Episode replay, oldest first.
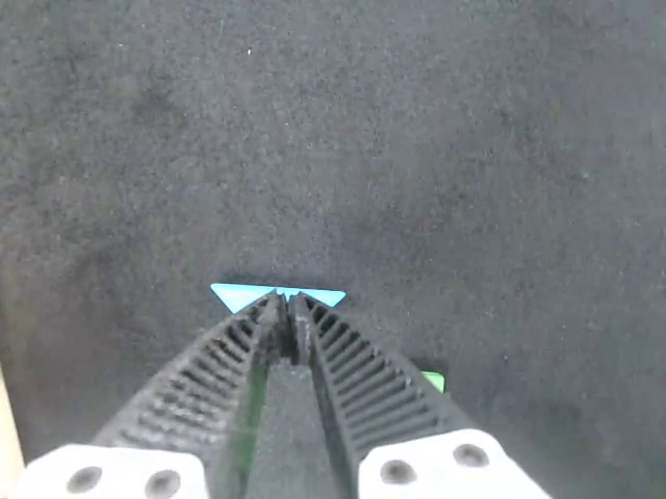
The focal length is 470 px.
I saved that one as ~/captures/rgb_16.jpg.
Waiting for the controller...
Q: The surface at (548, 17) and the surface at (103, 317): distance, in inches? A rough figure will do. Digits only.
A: 8
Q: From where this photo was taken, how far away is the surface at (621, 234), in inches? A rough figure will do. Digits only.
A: 7
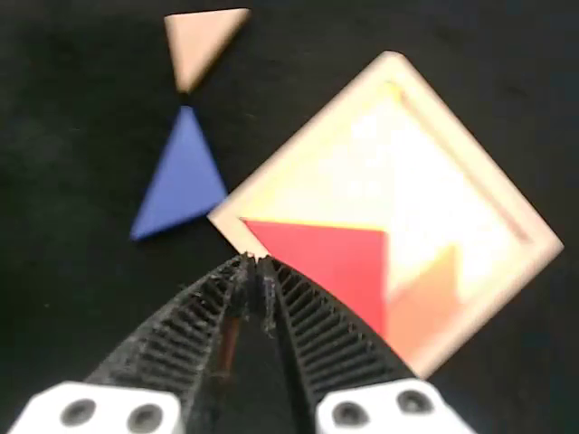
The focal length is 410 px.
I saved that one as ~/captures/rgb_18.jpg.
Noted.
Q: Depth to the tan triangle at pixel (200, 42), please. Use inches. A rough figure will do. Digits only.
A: 8
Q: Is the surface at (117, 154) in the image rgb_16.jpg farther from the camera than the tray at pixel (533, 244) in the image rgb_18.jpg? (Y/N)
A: N
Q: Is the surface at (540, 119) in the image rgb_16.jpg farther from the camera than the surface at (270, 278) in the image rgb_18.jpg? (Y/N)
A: Y
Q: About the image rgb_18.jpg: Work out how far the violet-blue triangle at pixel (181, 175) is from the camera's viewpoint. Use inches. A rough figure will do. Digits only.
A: 8
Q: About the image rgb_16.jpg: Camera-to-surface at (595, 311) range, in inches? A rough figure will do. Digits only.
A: 7
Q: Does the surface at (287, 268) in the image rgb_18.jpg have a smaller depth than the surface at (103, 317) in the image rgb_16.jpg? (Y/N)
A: Y
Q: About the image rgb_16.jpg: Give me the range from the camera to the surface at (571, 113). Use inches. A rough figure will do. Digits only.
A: 7
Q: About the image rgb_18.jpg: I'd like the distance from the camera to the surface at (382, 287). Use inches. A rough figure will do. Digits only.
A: 8
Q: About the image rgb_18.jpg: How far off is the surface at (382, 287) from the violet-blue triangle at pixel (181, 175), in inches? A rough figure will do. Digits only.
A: 4
